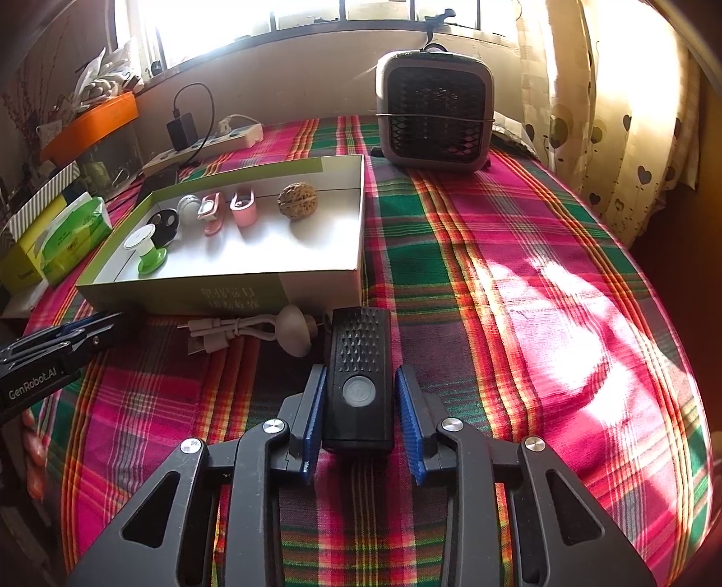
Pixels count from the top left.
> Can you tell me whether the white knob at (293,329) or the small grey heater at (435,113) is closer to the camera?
white knob
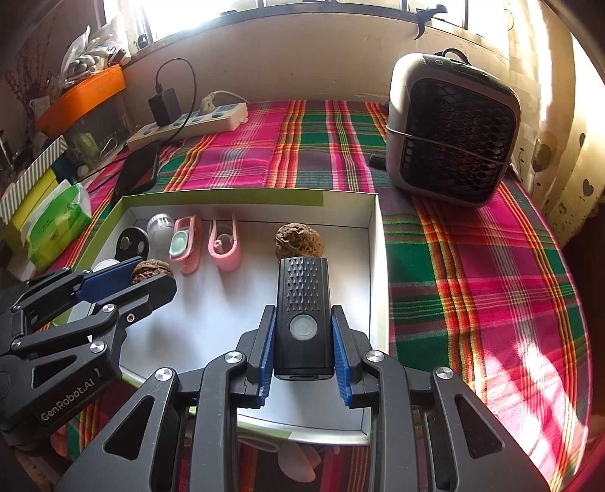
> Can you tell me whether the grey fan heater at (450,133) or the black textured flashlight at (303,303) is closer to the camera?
black textured flashlight
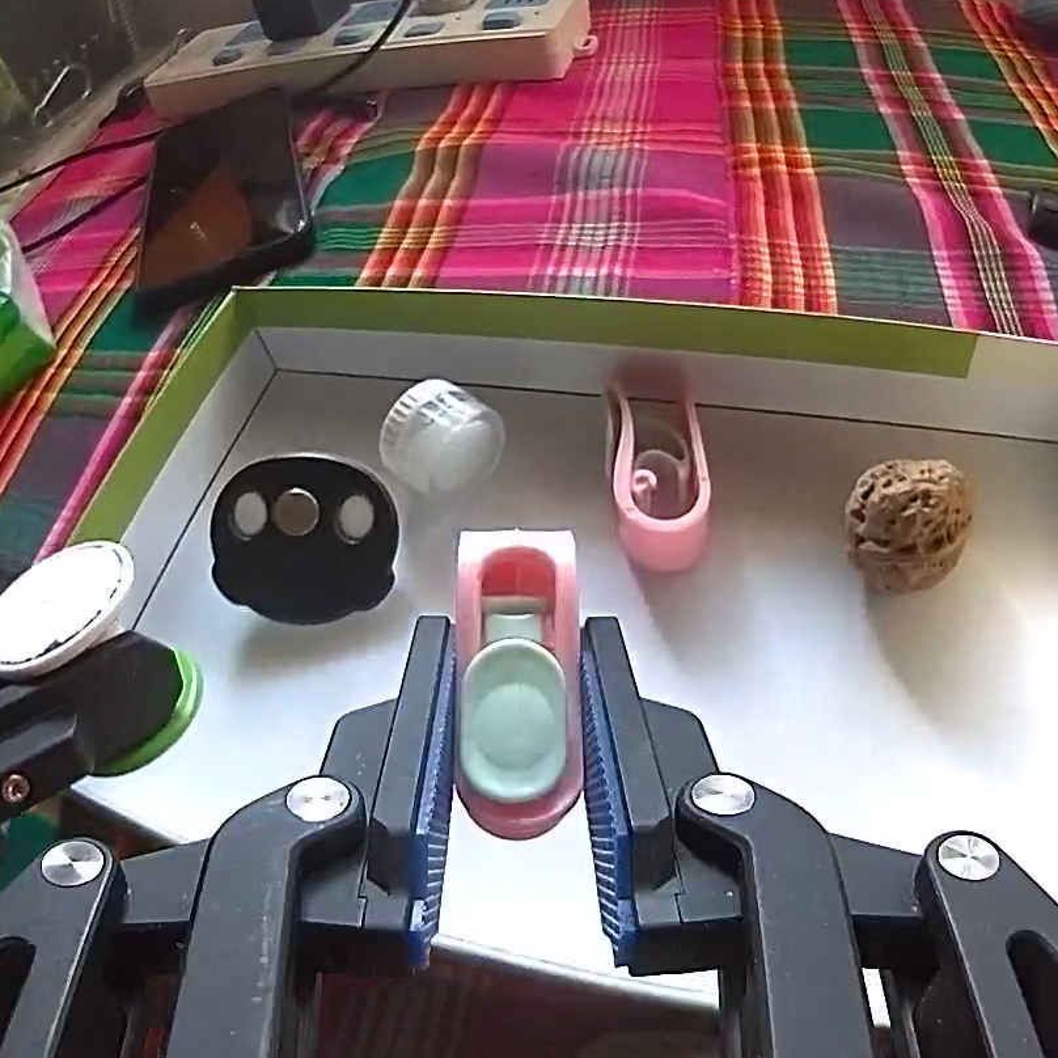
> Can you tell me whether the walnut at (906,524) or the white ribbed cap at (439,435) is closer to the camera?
walnut
